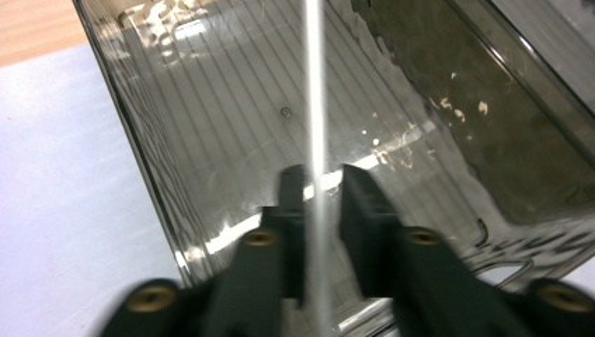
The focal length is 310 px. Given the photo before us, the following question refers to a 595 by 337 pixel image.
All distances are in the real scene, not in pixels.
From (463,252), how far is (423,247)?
0.444 feet

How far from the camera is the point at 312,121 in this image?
197 mm

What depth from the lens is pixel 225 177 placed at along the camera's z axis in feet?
0.60

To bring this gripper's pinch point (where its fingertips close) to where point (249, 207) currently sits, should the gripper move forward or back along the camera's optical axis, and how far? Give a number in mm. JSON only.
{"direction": "forward", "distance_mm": 63}

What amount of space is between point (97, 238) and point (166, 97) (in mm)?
93

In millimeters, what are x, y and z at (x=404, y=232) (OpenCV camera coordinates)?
(26, 15, 73)

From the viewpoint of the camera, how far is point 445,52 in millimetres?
171

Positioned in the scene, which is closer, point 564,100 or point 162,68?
point 564,100

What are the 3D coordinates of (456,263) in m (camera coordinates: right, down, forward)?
(0.032, 0.019, 0.062)

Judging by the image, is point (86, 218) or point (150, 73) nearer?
point (86, 218)

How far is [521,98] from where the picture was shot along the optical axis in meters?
0.14

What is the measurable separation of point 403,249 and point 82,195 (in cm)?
18.3

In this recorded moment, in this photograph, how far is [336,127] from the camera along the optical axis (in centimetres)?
19.9

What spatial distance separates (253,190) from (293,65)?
0.306 ft

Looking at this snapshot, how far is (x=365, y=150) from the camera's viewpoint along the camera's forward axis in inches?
7.66

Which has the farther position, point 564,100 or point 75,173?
point 75,173

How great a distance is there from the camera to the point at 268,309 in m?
0.05

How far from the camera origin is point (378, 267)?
0.253 feet

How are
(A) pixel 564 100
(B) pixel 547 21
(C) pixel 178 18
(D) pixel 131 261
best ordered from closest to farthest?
(A) pixel 564 100, (D) pixel 131 261, (C) pixel 178 18, (B) pixel 547 21

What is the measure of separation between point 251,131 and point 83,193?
0.342 feet

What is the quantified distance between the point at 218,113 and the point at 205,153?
0.095 ft

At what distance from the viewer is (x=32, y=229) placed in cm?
16.7

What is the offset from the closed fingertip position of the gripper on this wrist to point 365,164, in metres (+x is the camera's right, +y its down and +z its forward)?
(0.033, -0.010, 0.078)

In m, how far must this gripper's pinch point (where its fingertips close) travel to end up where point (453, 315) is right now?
0.07

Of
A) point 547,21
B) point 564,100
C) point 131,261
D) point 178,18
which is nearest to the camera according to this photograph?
point 564,100

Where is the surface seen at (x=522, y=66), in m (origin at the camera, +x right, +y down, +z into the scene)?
(0.103, -0.047, 0.138)

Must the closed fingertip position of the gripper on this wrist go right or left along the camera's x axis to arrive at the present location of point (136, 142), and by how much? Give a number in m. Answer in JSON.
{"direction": "left", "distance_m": 0.068}
